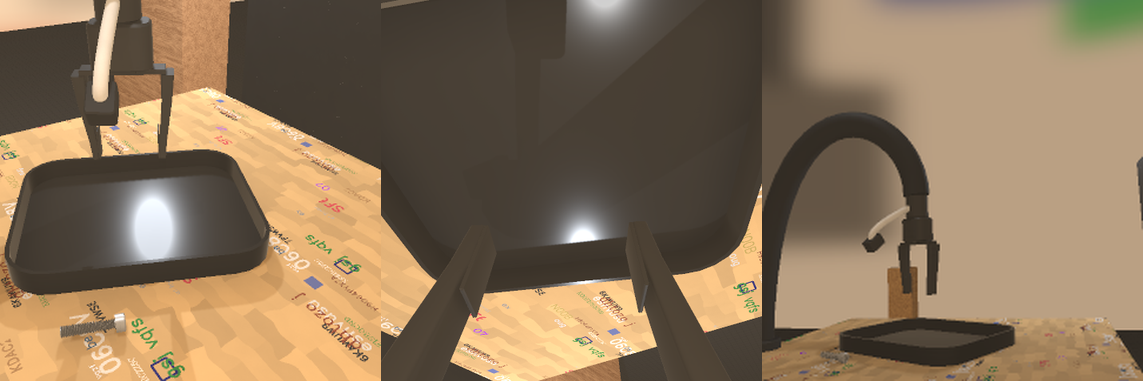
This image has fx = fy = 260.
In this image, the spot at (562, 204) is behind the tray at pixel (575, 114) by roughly 5.1 cm.
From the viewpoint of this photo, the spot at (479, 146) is 22.3 cm away.
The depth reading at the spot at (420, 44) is 18.1 cm.
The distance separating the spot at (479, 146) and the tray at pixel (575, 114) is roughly 8.5 cm.
